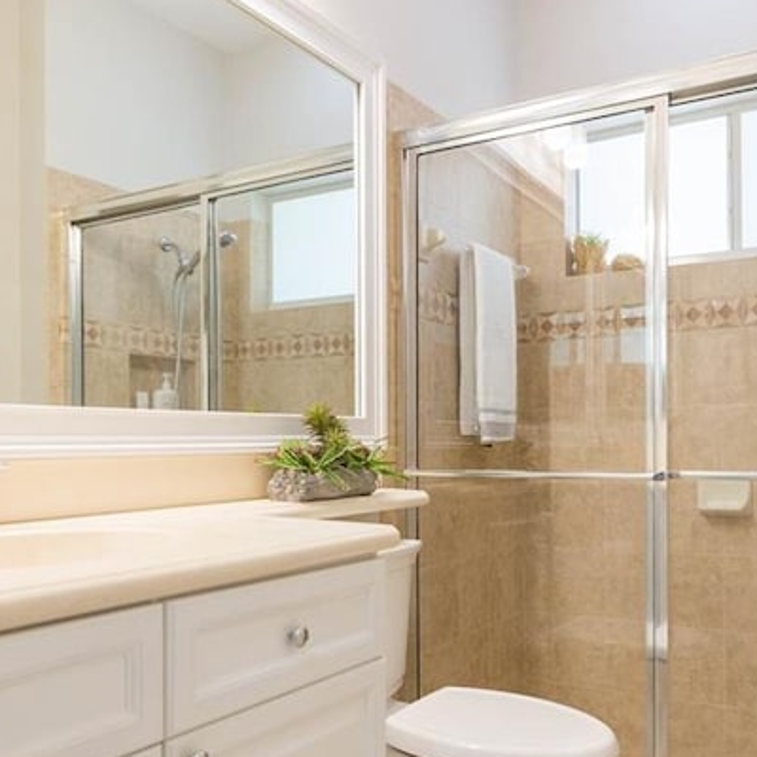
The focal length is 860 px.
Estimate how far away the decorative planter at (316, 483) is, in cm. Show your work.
Endpoints: (266, 487), (379, 484)
Real size ≈ 22.7 cm
Size in the image = √((379 - 266)² + (487 - 484)²) = 113 px
Distance from the camera = focal length × real size / size in the image = 860 × 22.7 / 113 = 172.8 cm
